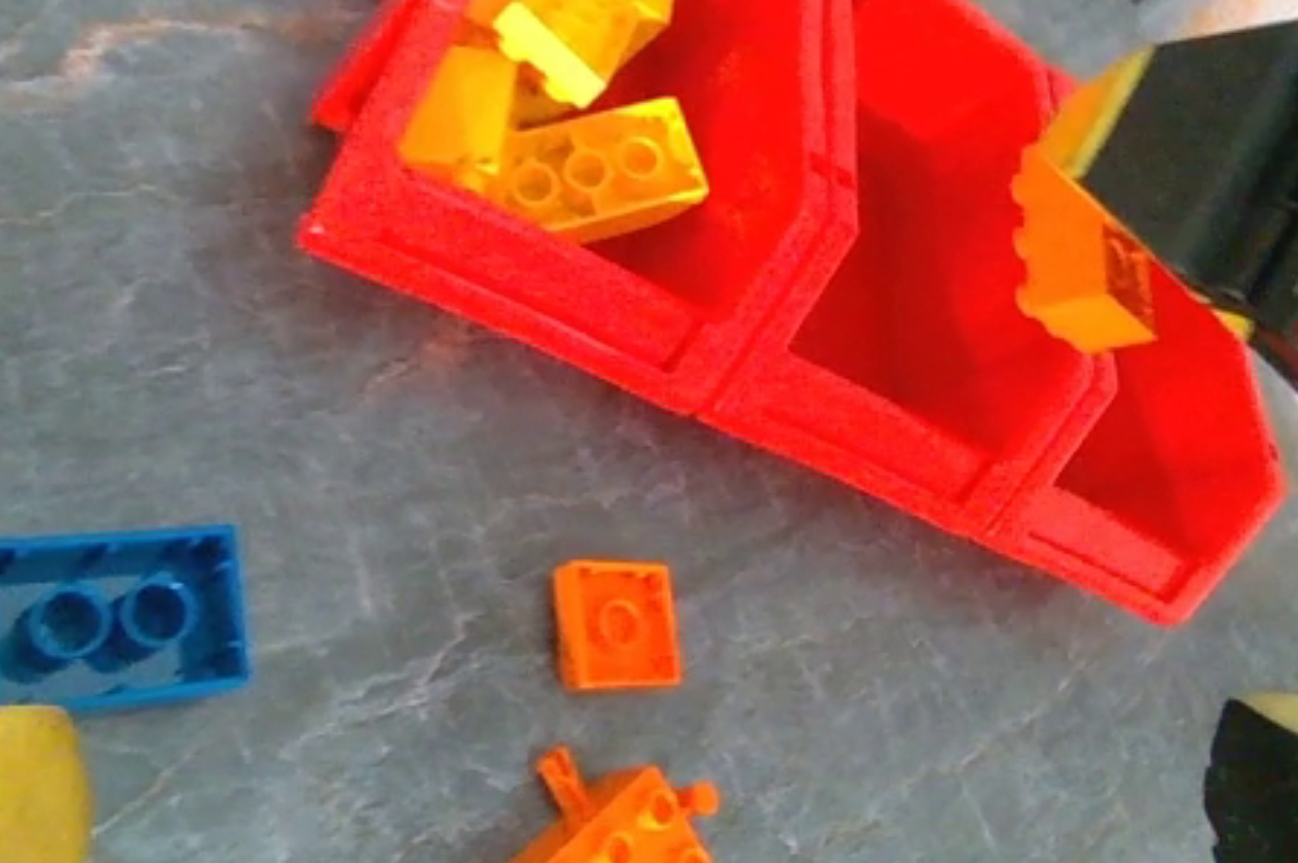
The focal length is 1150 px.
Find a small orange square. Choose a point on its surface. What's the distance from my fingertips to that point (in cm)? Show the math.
Where the fingertips would meet: at (639, 759), depth ≈ 9.4 cm
Small orange square: at (616, 628), depth ≈ 30.1 cm
Ahead = object depth - fingertip depth = 30.1 - 9.4 = 20.7 cm
Right of the fingertips ≈ -0.3 cm
Down from the fingertips ≈ 4.2 cm
Distance = √(ahead² + right² + down²) = √(20.7² + (-0.3)² + 4.2²) = 21.1 cm
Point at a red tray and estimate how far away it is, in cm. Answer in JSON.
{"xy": [581, 290], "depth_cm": 29.3}
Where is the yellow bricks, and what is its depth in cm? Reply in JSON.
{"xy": [570, 71], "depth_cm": 29.5}
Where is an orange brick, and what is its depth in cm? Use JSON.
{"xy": [1077, 263], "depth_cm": 28.1}
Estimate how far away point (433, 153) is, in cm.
28.5
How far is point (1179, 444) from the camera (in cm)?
45.1
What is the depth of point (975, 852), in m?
0.364
